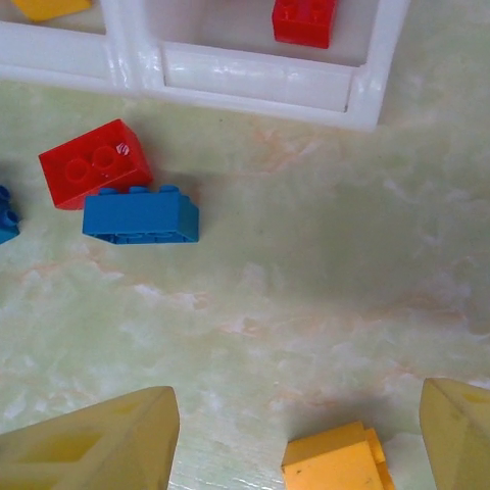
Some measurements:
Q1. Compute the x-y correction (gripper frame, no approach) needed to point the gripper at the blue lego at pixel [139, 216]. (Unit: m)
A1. 0.074 m to the left; 0.005 m up

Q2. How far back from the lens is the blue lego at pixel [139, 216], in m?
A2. 0.189 m

